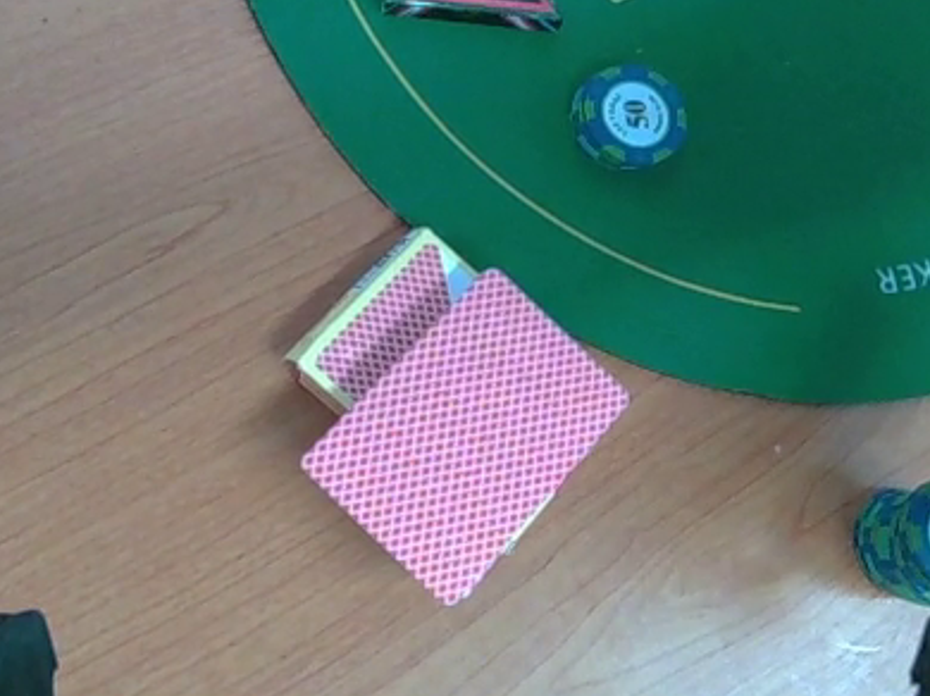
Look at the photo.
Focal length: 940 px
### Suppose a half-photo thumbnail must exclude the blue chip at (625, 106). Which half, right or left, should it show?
Left

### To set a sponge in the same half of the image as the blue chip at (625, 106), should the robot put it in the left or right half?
Right

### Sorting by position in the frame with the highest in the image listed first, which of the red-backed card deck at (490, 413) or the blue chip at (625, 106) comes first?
The blue chip

